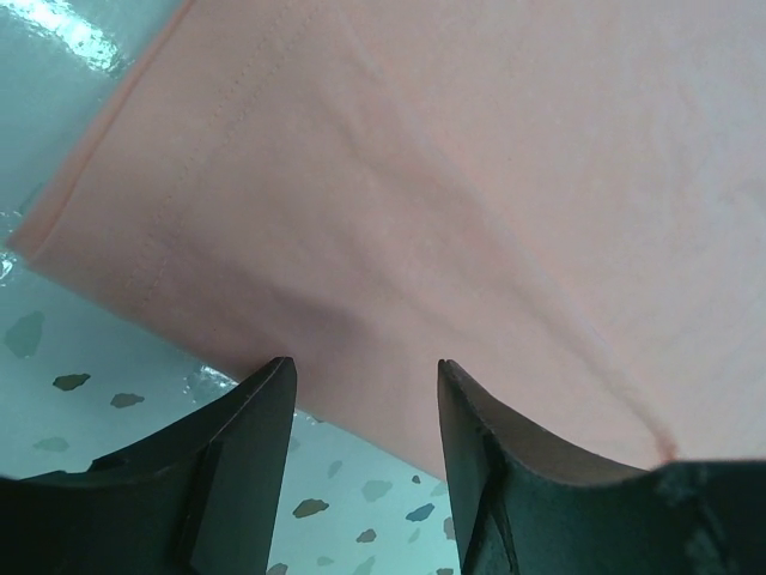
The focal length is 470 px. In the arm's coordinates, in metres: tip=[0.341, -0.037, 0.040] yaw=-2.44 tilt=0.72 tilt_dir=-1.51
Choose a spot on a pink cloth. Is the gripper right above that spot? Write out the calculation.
Pink cloth: at (368, 191)
Where the gripper would land: (328, 335)
Gap right in the picture ≈ 0.015 m
Gap up in the picture ≈ 0.052 m
Picture right, in the arm's axes = (cos(yaw), sin(yaw)) = (cos(-2.44), sin(-2.44)) = (-0.764, -0.645)
Picture up, in the arm's axes = (-sin(yaw), cos(yaw)) = (0.645, -0.764)
Move = gap right × picture right + gap up × picture up = 0.015 × (-0.764, -0.645) + 0.052 × (0.645, -0.764) = (0.022, -0.049) m
Goal = tip + move = (0.341, -0.037) + (0.022, -0.049) = (0.363, -0.086) m
Length of the move = √(0.022² + (-0.049)²) = 0.054 m
Lined up (within 0.02 m)? 0.054 ≥ 0.02, so no
